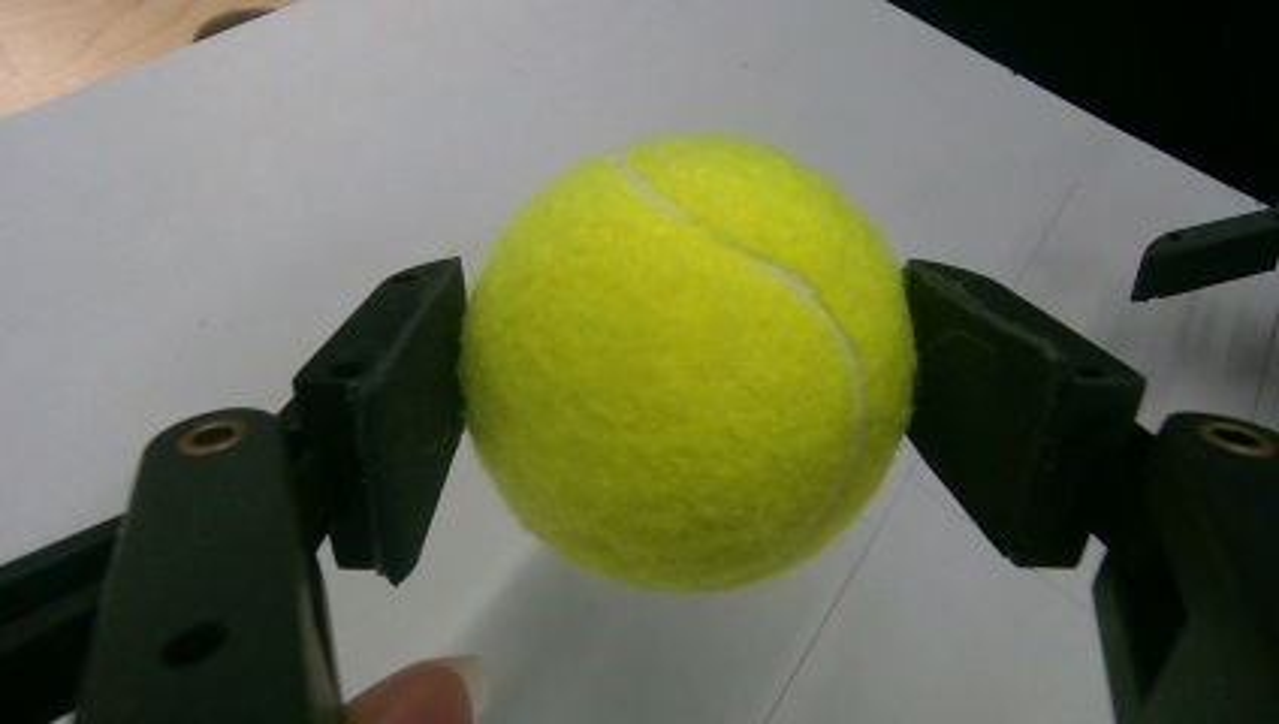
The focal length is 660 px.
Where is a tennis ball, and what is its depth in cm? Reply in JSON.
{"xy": [689, 345], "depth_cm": 8.1}
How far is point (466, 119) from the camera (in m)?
0.25
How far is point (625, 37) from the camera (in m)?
0.30
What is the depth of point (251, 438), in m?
0.07
